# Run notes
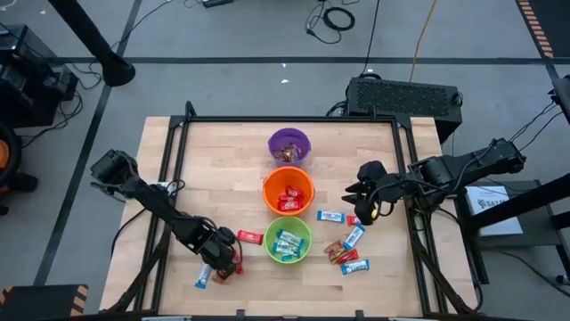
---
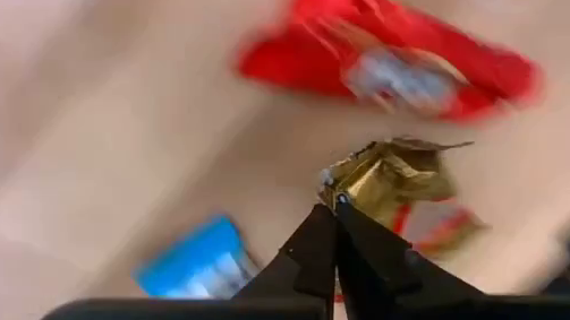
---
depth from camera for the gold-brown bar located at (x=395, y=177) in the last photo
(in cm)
12.8 cm
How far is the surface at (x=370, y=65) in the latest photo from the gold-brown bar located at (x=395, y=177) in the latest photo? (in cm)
4.4 cm
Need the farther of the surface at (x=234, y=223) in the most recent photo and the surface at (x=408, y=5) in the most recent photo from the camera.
the surface at (x=234, y=223) in the most recent photo
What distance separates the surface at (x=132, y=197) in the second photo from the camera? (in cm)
11.6 cm
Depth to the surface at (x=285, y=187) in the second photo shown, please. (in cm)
12.9 cm
